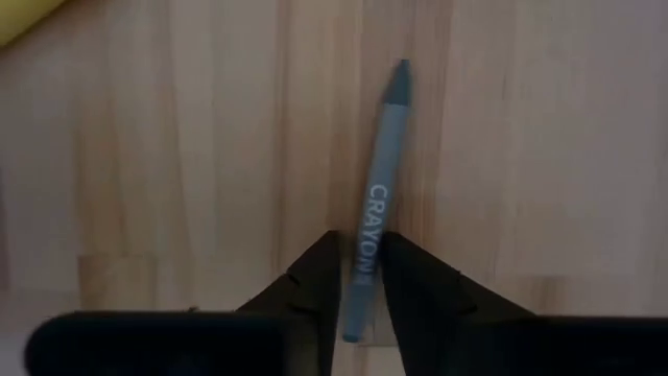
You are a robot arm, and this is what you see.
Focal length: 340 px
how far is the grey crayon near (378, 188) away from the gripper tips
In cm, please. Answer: Approximately 2.5 cm.
